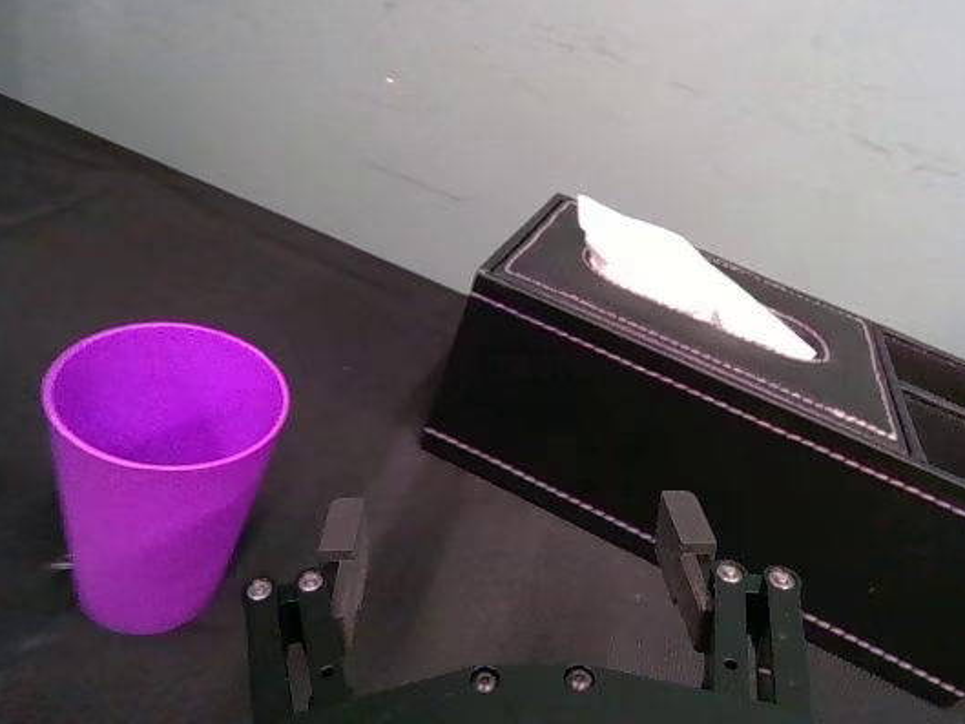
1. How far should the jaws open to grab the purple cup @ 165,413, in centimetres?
5.7 cm
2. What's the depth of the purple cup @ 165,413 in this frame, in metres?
0.237 m
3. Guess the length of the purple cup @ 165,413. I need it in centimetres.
9.3 cm
